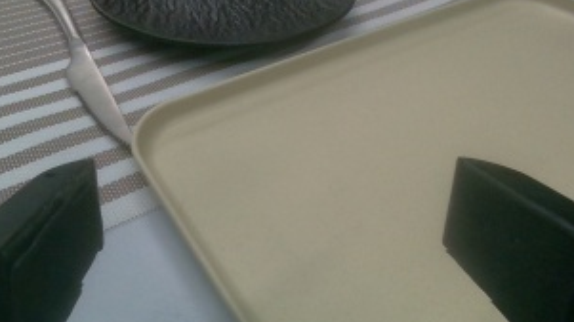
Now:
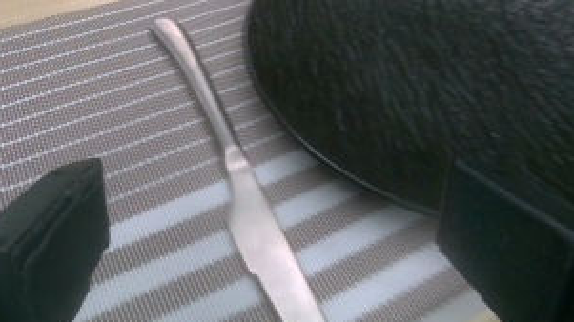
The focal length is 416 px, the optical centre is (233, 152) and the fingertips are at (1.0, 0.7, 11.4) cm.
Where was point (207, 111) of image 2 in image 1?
[65, 27]
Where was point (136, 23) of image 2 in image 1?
out of view
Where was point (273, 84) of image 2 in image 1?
[104, 1]
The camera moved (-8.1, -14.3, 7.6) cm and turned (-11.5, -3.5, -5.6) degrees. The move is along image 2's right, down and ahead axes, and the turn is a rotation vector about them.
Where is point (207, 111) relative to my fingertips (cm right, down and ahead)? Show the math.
Match in image 1: (65, 27)
Lens distortion: small
Without the rotation = (65, 27) rotated by (11.5, 3.5, 5.6) degrees = (98, -83)
Parallax in y = -83 - 111 = -194 px
Pixels from centre = -83 - 152 = -235 px
Depth = (focal length × move down - pixels from centre × move ahead) / parallax = (416 × (-14.3) - (-235) × 7.6) / (-194) = (-5948.8 - (-1786)) / (-194) = -4162.8 / (-194) = 21.5 cm
Right of the camera = (x - centre x) × depth / focal length = (207 - 233) × 21.5 / 416 = -1.3 cm
Down from the camera = (y - centre y) × depth / focal length = (111 - 152) × 21.5 / 416 = -2.1 cm
Offset = (right, down, depth) - fingertips = (-1.3, -2.1, 21.5) - (1.0, 0.7, 11.4) = (-2.3, -2.8, 10.1) cm
Between the fingers? no
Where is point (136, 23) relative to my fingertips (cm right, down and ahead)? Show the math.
Match in image 1: out of view, so can't triangulate
Depth ≈ 25.3 cm
Right of the camera = (x - centre x) × depth / focal length = (136 - 233) × 25.3 / 416 = -5.9 cm
Down from the camera = (y - centre y) × depth / focal length = (23 - 152) × 25.3 / 416 = -7.8 cm
Offset = (right, down, depth) - fingertips = (-5.9, -7.8, 25.3) - (1.0, 0.7, 11.4) = (-6.9, -8.5, 13.9) cm
Between the fingers? no
